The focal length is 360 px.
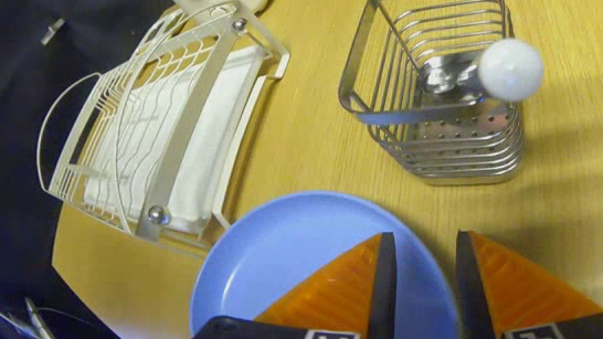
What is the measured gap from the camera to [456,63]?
0.758ft

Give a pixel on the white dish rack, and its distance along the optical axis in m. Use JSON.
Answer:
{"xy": [162, 123], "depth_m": 0.468}

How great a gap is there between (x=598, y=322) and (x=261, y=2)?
0.515 metres

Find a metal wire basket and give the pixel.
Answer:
(438, 69)

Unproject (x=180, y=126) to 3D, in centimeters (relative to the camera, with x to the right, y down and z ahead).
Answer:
(-9.4, -3.2, 26.5)

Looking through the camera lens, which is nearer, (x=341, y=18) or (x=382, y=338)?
(x=382, y=338)

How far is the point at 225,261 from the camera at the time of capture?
25.4 cm

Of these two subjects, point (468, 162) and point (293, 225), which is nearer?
point (468, 162)

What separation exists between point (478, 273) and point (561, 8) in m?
0.248

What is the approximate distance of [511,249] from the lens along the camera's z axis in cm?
16.9

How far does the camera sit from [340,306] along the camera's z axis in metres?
0.103

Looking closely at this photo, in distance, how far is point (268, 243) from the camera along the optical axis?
0.251m

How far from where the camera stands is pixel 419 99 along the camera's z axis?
23.5cm

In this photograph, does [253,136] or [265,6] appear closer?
[253,136]

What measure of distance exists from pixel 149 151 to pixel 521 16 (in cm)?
46.0

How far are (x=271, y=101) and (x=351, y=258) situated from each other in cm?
26.3

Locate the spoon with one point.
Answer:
(509, 69)

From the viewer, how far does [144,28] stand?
3.101ft

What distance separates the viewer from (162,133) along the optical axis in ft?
1.497

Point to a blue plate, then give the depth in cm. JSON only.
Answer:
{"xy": [294, 266], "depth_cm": 23.4}

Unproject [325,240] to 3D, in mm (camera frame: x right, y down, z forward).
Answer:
(13, 52, 229)
